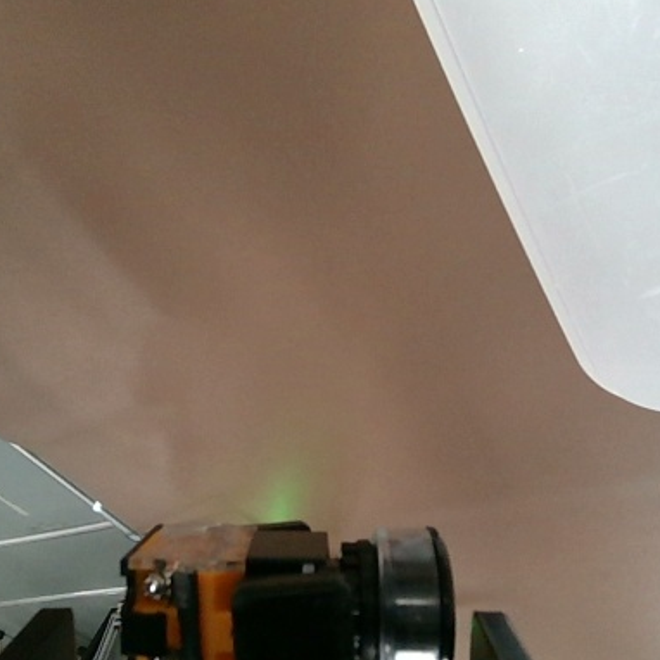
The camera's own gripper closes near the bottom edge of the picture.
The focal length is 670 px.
finger alignment to the switch at [197, 612] (m) = left 0.022; up 0.001
remaining end effector advance to the switch at [197, 612] (m) = 0.020
